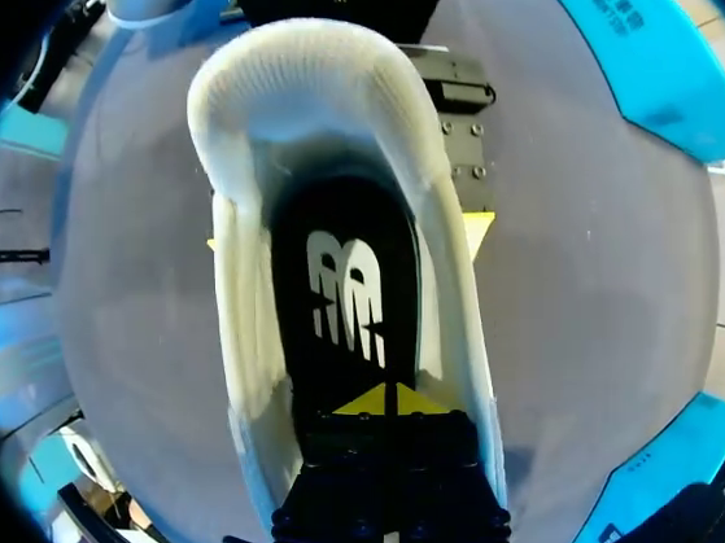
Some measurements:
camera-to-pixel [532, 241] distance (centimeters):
14.7
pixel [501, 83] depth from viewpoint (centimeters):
14.3
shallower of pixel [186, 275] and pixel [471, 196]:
pixel [471, 196]
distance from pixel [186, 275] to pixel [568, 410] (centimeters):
30.0
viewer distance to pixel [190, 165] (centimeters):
15.0
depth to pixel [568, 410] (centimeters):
15.1
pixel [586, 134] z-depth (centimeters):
14.2
